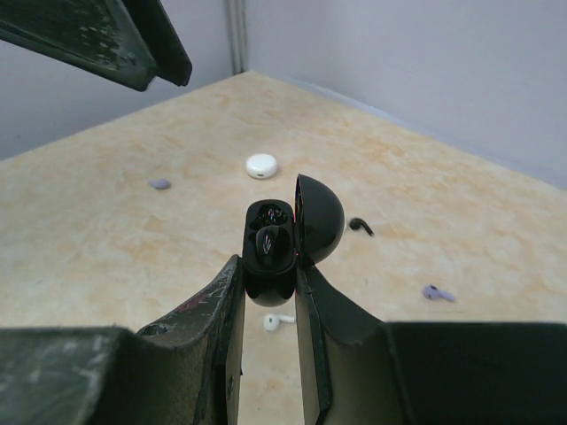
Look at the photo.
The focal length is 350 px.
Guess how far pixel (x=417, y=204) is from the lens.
around 48.4 cm
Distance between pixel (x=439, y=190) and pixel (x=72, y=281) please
around 49.5 cm
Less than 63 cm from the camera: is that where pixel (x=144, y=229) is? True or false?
true
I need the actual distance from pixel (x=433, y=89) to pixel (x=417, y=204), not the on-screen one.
around 23.5 cm
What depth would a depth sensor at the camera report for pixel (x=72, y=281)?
around 39.1 cm
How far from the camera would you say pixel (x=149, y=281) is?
around 39.0 cm
